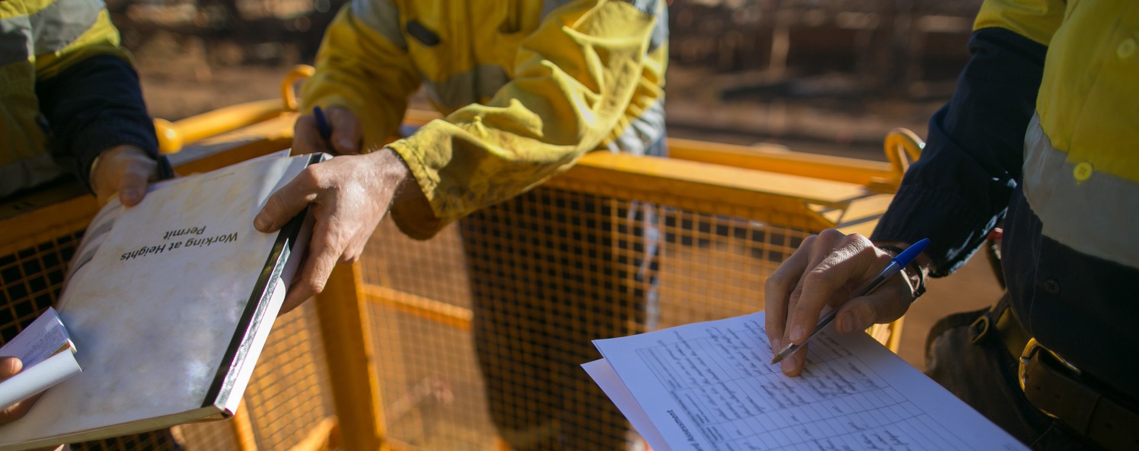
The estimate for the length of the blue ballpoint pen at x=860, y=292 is 14 cm.
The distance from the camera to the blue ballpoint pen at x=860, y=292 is 61 cm.
